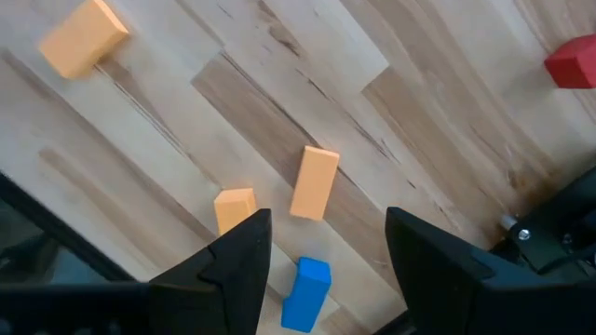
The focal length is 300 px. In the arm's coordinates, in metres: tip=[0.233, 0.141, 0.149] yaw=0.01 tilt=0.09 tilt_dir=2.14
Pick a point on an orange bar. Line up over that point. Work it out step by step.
Orange bar: pixel (235, 203)
Spot straight below the gripper: (324, 138)
Error right in the image: about -0.073 m
Error up in the image: about -0.047 m
Image right, in the arm's axes = (cos(yaw), sin(yaw)) = (cos(0.01), sin(0.01)) = (1.000, 0.010)
Image up, in the arm's axes = (-sin(yaw), cos(yaw)) = (-0.010, 1.000)
Move = error right * image right + error up * image up = -0.073 * (1.000, 0.010) + (-0.047) * (-0.010, 1.000) = (-0.073, -0.048) m
Goal = tip + move = (0.233, 0.141) + (-0.073, -0.048) = (0.160, 0.093) m
Distance to move = sqrt((-0.073)^2 + (-0.048)^2) = 0.087 m
Already lined up (within 0.02 m)? 0.087 >= 0.02, so no
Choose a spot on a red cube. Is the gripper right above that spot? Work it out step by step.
Red cube: pixel (570, 64)
Spot straight below the gripper: (324, 138)
Error right in the image: about 0.186 m
Error up in the image: about 0.062 m
Image right, in the arm's axes = (cos(yaw), sin(yaw)) = (cos(0.01), sin(0.01)) = (1.000, 0.010)
Image up, in the arm's axes = (-sin(yaw), cos(yaw)) = (-0.010, 1.000)
Move = error right * image right + error up * image up = 0.186 * (1.000, 0.010) + 0.062 * (-0.010, 1.000) = (0.185, 0.064) m
Goal = tip + move = (0.233, 0.141) + (0.185, 0.064) = (0.418, 0.205) m
Distance to move = sqrt(0.185^2 + 0.064^2) = 0.196 m
Lined up (within 0.02 m)? 0.196 >= 0.02, so no
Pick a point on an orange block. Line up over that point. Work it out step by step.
Orange block: pixel (88, 35)
Spot straight below the gripper: (324, 138)
Error right in the image: about -0.181 m
Error up in the image: about 0.083 m
Image right, in the arm's axes = (cos(yaw), sin(yaw)) = (cos(0.01), sin(0.01)) = (1.000, 0.010)
Image up, in the arm's axes = (-sin(yaw), cos(yaw)) = (-0.010, 1.000)
Move = error right * image right + error up * image up = -0.181 * (1.000, 0.010) + 0.083 * (-0.010, 1.000) = (-0.182, 0.081) m
Goal = tip + move = (0.233, 0.141) + (-0.182, 0.081) = (0.051, 0.222) m
Distance to move = sqrt((-0.182)^2 + 0.081^2) = 0.199 m
Already lined up (within 0.02 m)? 0.199 >= 0.02, so no
